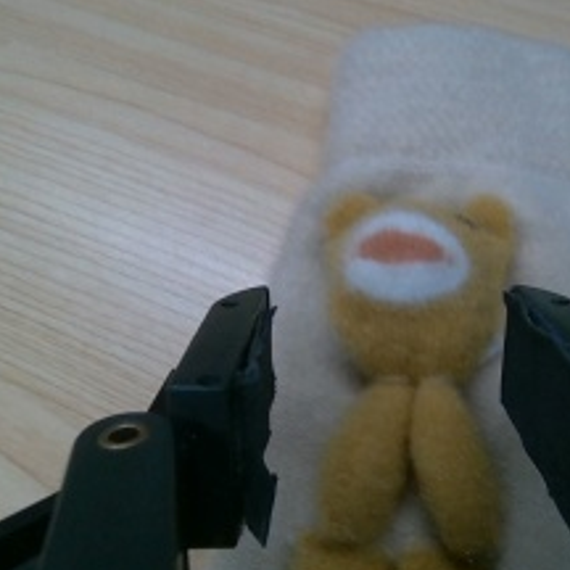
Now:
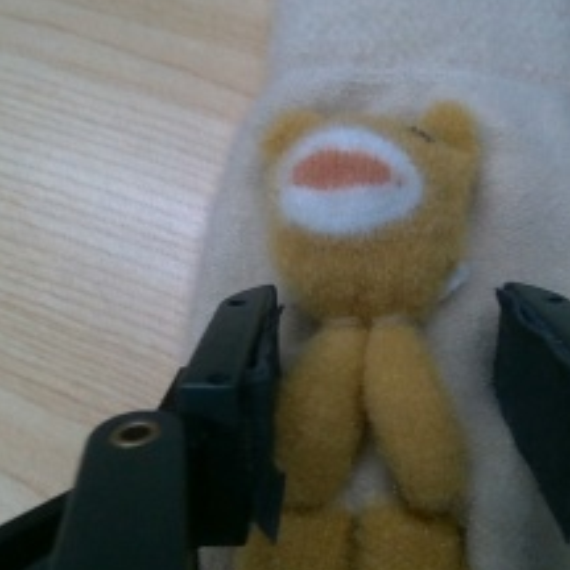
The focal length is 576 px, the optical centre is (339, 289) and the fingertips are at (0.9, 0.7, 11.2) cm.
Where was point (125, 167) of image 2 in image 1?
[193, 235]
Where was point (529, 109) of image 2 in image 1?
[556, 201]
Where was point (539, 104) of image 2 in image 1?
[565, 196]
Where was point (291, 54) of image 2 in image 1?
[348, 143]
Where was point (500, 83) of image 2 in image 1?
[530, 177]
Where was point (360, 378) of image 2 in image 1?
[407, 429]
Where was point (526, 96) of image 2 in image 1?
[553, 189]
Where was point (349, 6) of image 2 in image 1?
[399, 105]
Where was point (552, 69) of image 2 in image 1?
out of view
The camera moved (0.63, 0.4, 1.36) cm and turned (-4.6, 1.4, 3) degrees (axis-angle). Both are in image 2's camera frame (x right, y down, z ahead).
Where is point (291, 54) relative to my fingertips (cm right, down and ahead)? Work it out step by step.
Same point in image 1: (348, 143)
Lens distortion: small
Without the rotation = (348, 143) rotated by (4.6, -1.4, -3) degrees = (325, 93)
Shift in y = 93 - 54 = 39 px
Pixels from centre = 93 - 289 = -196 px
Depth = (focal length * move down - pixels from centre * move ahead) / shift = (576 * 0.4 - (-196) * 1.36) / 39 = (230.4 - (-266.56)) / 39 = 496.96 / 39 = 12.7 cm
Right of the camera = (x - centre x) * depth / focal length = (291 - 339) * 12.7 / 576 = -1.1 cm
Down from the camera = (y - centre y) * depth / focal length = (54 - 289) * 12.7 / 576 = -5.2 cm
From the fingertips = (right, down, depth) - fingertips = (-1.1, -5.2, 12.7) - (0.9, 0.7, 11.2) = (-2.0, -5.9, 1.5) cm
Between the fingers? no
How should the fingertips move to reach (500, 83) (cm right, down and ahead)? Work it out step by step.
Same point in image 1: (530, 177)
Lens distortion: small
Without the rotation = (530, 177) rotated by (4.6, -1.4, -3) degrees = (511, 120)
Shift in y = 120 - 83 = 37 px
Pixels from centre = 120 - 289 = -169 px
Depth = (focal length * move down - pixels from centre * move ahead) / shift = (576 * 0.4 - (-169) * 1.36) / 37 = (230.4 - (-229.84)) / 37 = 460.24 / 37 = 12.4 cm
Right of the camera = (x - centre x) * depth / focal length = (500 - 339) * 12.4 / 576 = 3.5 cm
Down from the camera = (y - centre y) * depth / focal length = (83 - 289) * 12.4 / 576 = -4.4 cm
From the fingertips = (right, down, depth) - fingertips = (3.5, -4.4, 12.4) - (0.9, 0.7, 11.2) = (2.6, -5.1, 1.2) cm
Between the fingers? no
